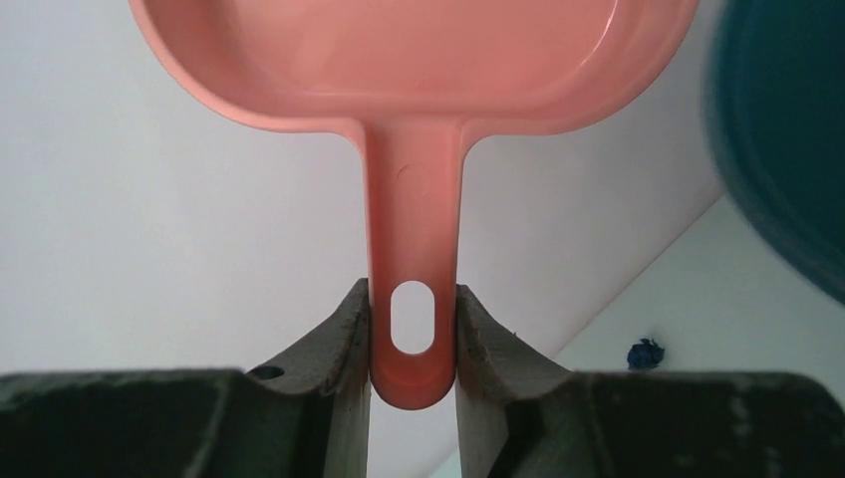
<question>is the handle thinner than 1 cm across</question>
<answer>No.</answer>
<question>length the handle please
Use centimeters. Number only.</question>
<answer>8.0</answer>
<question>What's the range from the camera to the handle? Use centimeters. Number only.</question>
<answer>11.3</answer>
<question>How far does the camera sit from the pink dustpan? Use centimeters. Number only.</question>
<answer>13.3</answer>
